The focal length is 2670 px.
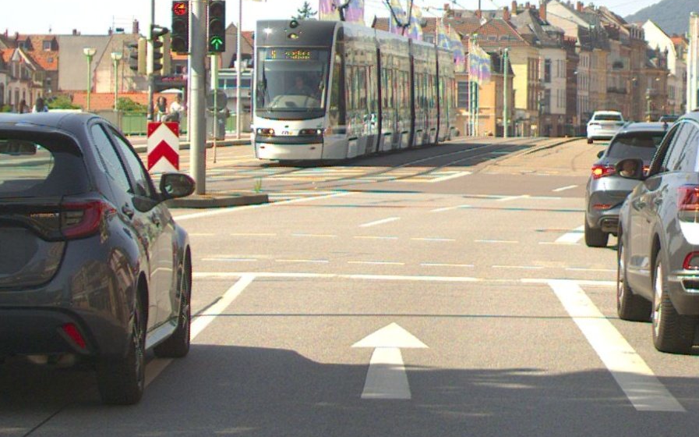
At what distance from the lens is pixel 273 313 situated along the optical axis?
1921 centimetres

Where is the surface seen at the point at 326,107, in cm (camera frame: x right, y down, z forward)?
(-57, -271, 6553)

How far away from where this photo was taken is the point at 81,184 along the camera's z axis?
41.5 feet

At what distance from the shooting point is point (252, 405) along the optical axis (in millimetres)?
13607

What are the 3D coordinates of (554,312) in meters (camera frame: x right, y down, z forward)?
(1.52, 0.69, 19.87)

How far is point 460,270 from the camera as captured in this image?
25.0m

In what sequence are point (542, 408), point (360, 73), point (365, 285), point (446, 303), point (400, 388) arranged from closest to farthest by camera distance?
point (542, 408), point (400, 388), point (446, 303), point (365, 285), point (360, 73)

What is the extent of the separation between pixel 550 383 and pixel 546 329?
354cm

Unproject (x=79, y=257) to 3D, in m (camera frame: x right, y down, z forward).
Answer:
(-1.26, 0.18, 12.56)

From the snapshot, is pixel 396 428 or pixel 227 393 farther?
pixel 227 393

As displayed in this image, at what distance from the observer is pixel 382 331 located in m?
17.8

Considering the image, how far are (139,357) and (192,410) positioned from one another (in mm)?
658

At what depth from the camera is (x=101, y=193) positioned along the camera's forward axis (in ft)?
41.7

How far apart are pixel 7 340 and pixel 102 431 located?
0.61 metres

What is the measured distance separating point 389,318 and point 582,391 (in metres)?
4.75

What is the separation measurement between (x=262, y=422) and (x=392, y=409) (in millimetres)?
822

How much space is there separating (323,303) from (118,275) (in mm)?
7623

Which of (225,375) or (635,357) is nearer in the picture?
(225,375)

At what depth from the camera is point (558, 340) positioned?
17.4 metres

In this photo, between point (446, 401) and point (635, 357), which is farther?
point (635, 357)

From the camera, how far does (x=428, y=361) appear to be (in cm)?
1585

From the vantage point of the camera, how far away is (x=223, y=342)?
1698 cm

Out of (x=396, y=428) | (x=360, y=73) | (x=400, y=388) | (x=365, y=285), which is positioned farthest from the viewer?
(x=360, y=73)
